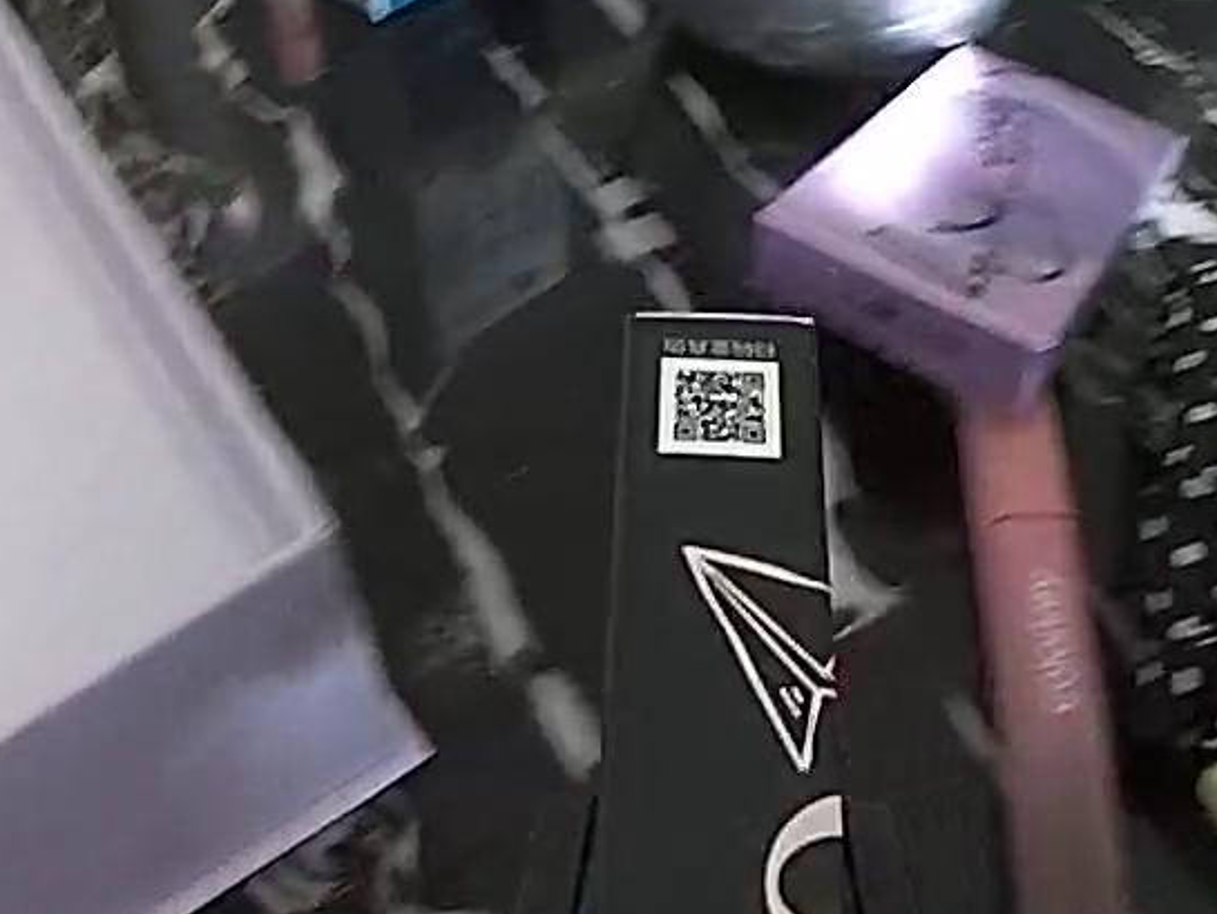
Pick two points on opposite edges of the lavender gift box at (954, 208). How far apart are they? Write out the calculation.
True size ≈ 4.9 cm
Opposite edges: (837, 147), (1094, 282)
Size in pixels = √((1094 − 837)² + (282 − 147)²) = 290 px
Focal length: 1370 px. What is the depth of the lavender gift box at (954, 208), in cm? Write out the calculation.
Distance from the camera = focal length × true size ÷ size in pixels = 1370 × 4.9 ÷ 290 = 23.1 cm
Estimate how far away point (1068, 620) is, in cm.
19.6
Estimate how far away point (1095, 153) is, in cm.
24.7
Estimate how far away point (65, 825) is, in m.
0.146
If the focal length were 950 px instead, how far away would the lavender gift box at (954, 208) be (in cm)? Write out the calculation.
Distance from the camera = focal length × true size ÷ size in pixels = 950 × 4.9 ÷ 290 = 16.1 cm
